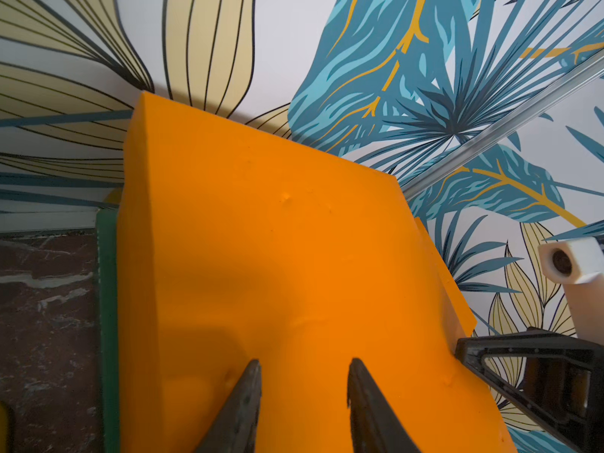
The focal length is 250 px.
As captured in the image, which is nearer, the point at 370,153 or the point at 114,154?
the point at 114,154

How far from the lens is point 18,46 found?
0.165m

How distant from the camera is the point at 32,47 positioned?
16.8cm

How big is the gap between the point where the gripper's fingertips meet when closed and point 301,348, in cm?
2.4

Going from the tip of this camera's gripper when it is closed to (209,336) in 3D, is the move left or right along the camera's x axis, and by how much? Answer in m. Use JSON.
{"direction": "left", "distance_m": 0.038}

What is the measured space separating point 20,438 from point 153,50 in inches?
12.23

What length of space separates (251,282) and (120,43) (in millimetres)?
196

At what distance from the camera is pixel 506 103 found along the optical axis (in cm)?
51.2

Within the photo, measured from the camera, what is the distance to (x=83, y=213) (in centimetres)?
31.4

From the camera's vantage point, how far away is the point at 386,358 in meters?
0.166

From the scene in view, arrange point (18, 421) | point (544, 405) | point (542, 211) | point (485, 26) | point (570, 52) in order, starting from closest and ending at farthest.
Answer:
point (544, 405) → point (18, 421) → point (485, 26) → point (570, 52) → point (542, 211)

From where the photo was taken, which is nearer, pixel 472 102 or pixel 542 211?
pixel 472 102

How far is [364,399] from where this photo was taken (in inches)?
2.90

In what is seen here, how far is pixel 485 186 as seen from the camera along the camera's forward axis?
2.023 feet

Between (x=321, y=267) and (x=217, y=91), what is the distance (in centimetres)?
19.7

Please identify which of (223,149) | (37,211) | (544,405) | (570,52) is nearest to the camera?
(223,149)

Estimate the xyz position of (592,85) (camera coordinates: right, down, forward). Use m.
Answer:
(0.559, -0.255, 0.482)

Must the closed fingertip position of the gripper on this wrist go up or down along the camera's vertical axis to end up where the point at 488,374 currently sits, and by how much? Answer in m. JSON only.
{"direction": "down", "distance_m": 0.055}

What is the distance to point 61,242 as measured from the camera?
0.905ft

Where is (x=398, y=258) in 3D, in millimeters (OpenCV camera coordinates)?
(86, 26, 224)

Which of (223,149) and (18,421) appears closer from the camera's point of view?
(223,149)

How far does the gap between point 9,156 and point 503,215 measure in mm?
819

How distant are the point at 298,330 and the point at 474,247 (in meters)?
0.677

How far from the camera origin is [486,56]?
36.2 centimetres

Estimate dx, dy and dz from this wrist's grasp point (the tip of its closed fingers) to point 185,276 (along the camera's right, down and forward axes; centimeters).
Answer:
(-4.9, -3.0, 1.0)

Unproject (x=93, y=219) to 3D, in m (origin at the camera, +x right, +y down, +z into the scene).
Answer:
(-0.260, -0.009, 0.318)

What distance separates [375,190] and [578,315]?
189 millimetres
